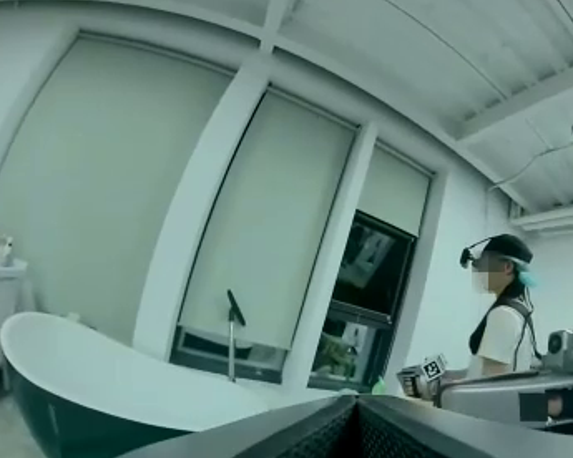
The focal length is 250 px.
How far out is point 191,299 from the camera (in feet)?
5.160

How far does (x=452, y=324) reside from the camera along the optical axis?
1.657 m

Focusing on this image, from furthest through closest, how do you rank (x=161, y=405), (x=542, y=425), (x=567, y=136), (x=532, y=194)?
(x=532, y=194) > (x=567, y=136) > (x=161, y=405) > (x=542, y=425)

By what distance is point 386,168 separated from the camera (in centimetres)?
200.9

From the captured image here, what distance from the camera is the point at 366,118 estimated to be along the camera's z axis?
186.5 cm

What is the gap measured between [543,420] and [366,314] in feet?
6.270

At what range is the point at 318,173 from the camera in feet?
6.132

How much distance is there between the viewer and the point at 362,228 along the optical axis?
1.951 m

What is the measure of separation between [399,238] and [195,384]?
6.024 feet

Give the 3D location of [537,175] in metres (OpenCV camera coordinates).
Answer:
(2.289, -0.641, 1.665)

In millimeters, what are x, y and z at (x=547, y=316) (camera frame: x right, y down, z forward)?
(2473, 752, 1501)

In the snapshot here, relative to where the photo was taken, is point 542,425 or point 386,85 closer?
point 542,425

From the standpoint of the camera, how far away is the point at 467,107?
157.8 cm

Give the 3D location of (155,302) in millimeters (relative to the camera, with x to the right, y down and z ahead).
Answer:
(-761, 392, 1375)

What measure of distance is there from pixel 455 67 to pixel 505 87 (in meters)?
0.381

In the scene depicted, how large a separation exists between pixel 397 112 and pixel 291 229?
1.286m

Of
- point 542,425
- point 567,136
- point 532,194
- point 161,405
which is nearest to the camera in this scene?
point 542,425

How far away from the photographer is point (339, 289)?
72.42 inches

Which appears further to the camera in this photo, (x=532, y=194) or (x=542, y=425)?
(x=532, y=194)

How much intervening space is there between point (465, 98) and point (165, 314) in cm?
248.5

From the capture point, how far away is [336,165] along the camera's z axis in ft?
6.267

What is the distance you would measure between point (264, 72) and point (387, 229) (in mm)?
1522
